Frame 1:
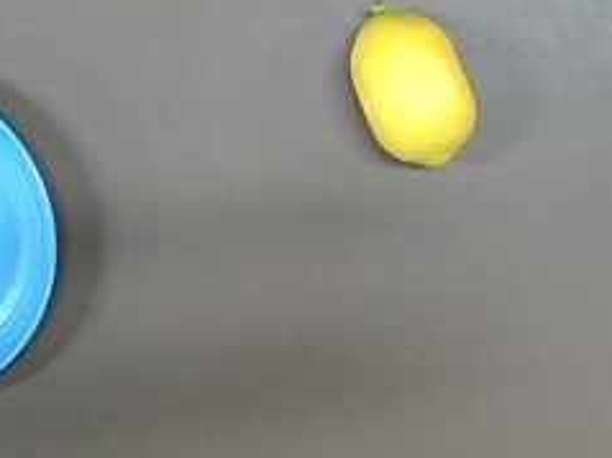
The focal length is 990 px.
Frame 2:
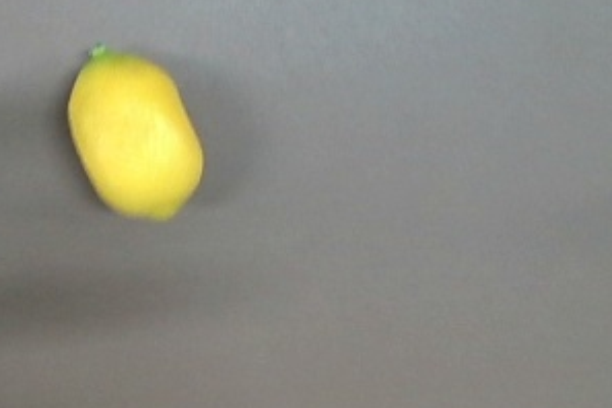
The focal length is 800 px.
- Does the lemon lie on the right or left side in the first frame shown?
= right
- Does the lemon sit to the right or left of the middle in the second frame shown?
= left
